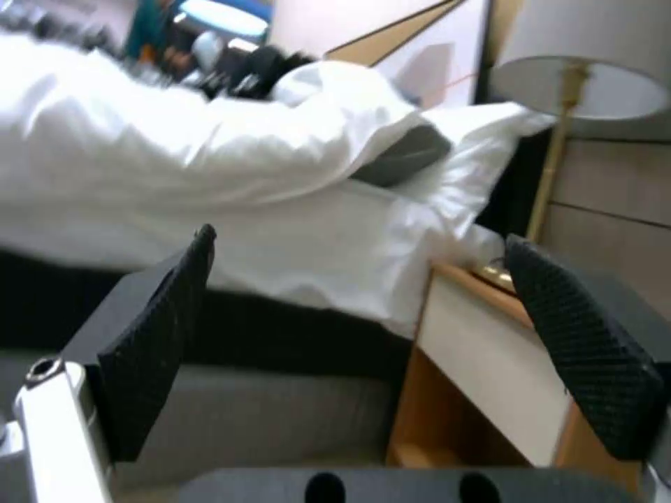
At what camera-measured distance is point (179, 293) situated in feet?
0.329

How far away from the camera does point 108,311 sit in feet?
0.283

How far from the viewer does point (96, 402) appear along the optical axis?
73mm

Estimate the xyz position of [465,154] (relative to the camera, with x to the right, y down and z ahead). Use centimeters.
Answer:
(32.7, -18.4, 85.7)

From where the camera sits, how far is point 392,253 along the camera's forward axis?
736 mm

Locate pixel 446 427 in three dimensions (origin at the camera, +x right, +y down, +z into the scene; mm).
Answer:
(300, 361, 914)

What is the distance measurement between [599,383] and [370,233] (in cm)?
63.1

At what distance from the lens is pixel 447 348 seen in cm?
71.6

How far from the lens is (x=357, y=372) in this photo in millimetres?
806

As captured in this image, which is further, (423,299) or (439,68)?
(439,68)

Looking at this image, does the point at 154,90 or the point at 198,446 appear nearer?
the point at 154,90

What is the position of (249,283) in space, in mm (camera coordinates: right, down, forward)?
(-158, 45, 610)

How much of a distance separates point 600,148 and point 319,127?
0.671 m

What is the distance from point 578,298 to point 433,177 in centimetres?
80.7

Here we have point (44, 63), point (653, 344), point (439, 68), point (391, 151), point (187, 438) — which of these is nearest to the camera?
point (653, 344)

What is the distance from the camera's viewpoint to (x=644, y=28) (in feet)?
1.718

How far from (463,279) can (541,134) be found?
42.9cm

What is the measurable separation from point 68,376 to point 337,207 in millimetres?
603

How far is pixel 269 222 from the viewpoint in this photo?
1.974 feet

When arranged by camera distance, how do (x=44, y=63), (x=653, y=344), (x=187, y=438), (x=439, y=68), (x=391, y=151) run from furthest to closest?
(x=439, y=68) > (x=391, y=151) > (x=187, y=438) > (x=44, y=63) > (x=653, y=344)

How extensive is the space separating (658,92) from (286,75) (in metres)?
0.745

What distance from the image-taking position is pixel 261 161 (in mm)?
552

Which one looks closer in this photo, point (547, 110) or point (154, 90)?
point (154, 90)
